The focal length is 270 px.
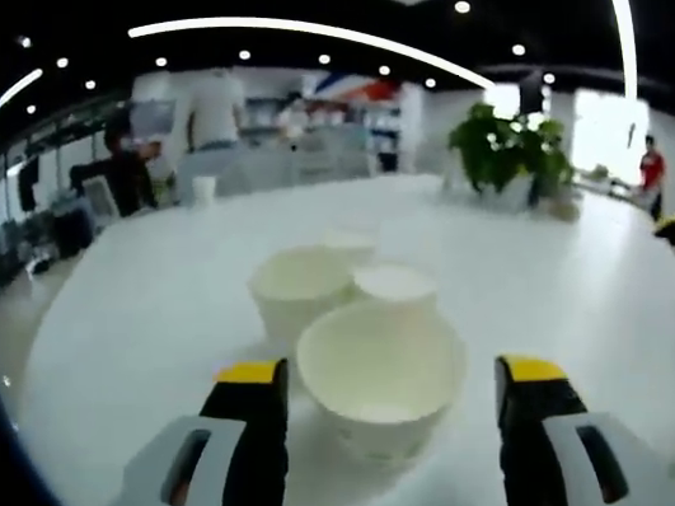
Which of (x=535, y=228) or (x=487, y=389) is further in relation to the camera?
(x=535, y=228)

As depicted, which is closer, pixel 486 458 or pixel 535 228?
pixel 486 458

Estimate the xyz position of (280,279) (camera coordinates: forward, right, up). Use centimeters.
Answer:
(18.6, -4.0, -1.8)

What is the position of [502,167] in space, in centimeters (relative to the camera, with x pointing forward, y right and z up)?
(57.2, 41.6, 22.1)

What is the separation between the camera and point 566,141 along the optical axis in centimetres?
330.8

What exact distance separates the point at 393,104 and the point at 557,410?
6.340 meters

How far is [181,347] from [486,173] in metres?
0.733

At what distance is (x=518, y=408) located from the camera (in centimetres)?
5.8

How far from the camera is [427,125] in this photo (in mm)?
5958

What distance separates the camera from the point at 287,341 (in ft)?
0.578

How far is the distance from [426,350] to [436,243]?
0.345 metres

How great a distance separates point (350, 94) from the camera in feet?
16.005

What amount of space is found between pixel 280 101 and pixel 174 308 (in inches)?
198.91

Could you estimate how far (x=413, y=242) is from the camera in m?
0.442

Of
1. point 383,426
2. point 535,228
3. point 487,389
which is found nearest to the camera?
point 383,426

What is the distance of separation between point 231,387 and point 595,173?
4.374 m

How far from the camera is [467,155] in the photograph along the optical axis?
65.1 cm

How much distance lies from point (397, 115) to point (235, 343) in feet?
20.555

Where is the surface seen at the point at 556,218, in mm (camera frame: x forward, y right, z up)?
(573, 607, 96)

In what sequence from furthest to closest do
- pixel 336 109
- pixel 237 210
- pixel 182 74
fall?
pixel 336 109 → pixel 182 74 → pixel 237 210

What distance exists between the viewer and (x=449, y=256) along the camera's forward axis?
1.254 ft

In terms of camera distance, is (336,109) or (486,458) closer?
(486,458)

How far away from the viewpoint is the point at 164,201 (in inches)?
95.55
